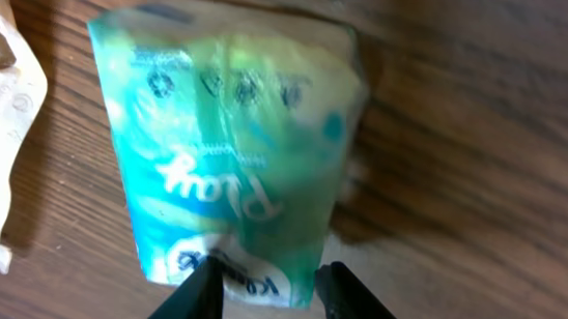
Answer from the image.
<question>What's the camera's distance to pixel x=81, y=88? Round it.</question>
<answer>~10 centimetres</answer>
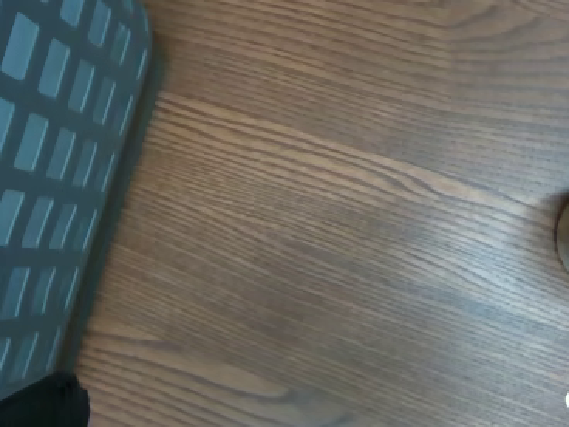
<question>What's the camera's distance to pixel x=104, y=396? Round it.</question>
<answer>~35 centimetres</answer>
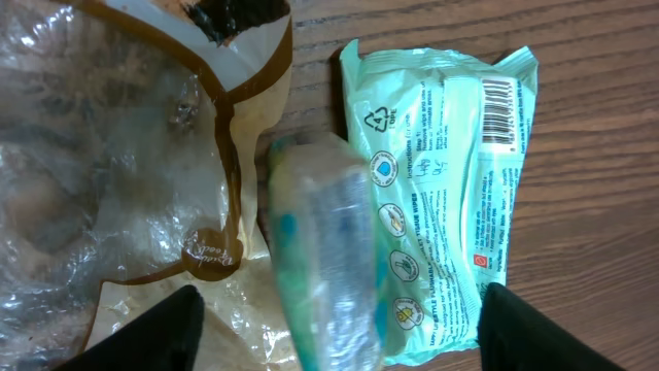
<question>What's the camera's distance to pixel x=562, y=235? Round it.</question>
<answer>~18 centimetres</answer>
